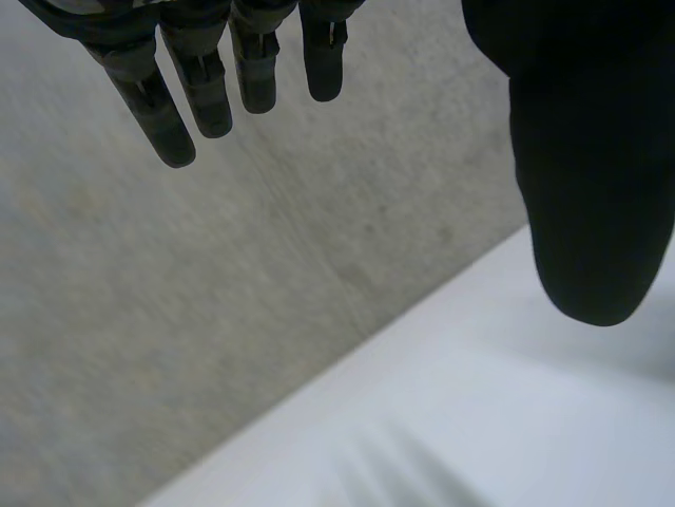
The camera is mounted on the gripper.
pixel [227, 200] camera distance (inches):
25.0
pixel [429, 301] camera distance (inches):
26.8
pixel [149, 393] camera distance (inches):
23.5
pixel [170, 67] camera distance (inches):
24.3
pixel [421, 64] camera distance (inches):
28.5
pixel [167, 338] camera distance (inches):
23.9
